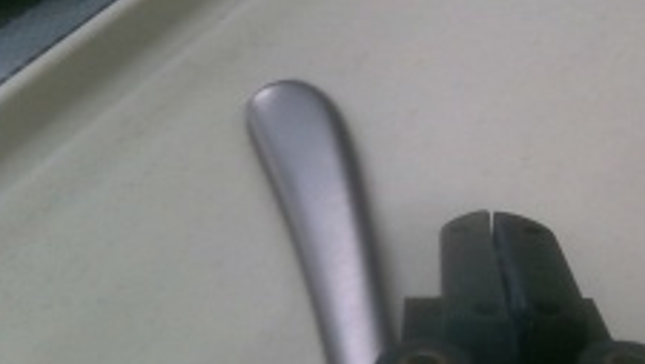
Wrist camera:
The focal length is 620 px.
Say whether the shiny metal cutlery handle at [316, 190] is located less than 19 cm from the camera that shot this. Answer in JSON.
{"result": true}
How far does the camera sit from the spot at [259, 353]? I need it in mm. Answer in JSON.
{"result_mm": 114}
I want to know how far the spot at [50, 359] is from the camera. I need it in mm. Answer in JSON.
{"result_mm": 118}
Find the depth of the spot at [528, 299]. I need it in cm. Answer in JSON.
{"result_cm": 7.5}
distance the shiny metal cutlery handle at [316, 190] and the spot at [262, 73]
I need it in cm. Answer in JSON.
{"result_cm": 3.0}
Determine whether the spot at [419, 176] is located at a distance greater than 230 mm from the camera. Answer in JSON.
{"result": false}
